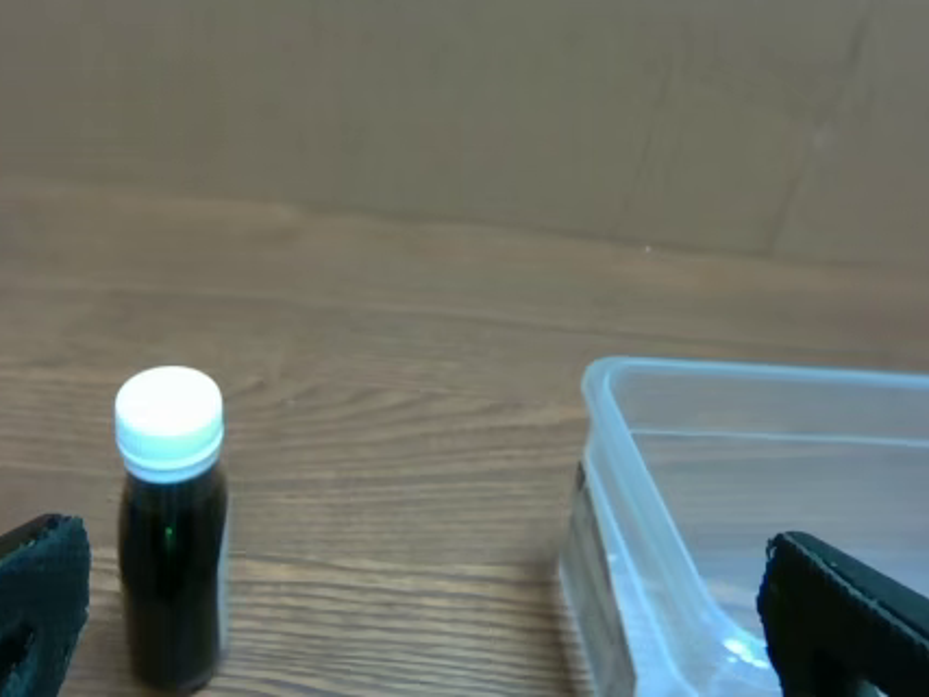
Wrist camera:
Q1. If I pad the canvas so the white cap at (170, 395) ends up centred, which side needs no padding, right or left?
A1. right

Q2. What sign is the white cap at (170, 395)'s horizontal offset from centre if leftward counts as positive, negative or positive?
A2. positive

